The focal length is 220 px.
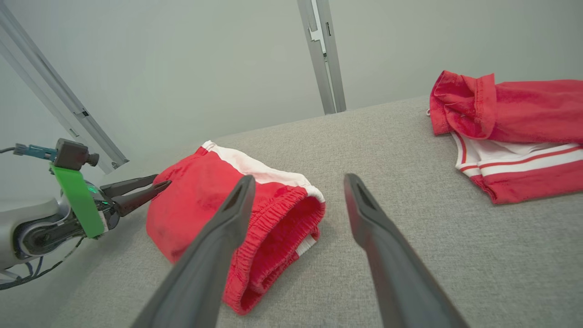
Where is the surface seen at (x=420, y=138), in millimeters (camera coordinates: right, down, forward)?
(167, -33, 293)

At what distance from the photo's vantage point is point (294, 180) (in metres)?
0.229

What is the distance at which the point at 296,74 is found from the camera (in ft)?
2.267

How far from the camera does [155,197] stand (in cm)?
32.0

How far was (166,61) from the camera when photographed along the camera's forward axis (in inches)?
28.93

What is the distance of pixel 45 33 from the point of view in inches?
28.88

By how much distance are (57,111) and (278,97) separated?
815mm

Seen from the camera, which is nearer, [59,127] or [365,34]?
[365,34]

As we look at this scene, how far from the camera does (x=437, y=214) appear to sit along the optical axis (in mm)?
202

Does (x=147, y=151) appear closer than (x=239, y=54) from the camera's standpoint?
No

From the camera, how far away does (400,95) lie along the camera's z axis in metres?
0.674

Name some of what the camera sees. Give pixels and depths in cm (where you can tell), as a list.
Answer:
- metal post [319, 55]: 65.0 cm
- elastic waistband [278, 228]

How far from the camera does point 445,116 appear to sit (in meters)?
0.278

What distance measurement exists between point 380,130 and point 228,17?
55.8cm

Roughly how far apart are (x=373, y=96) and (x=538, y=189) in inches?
22.05

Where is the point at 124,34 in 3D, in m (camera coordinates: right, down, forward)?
(-0.539, -0.413, 0.702)

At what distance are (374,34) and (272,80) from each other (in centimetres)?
31.7

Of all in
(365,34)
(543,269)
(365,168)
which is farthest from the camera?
(365,34)
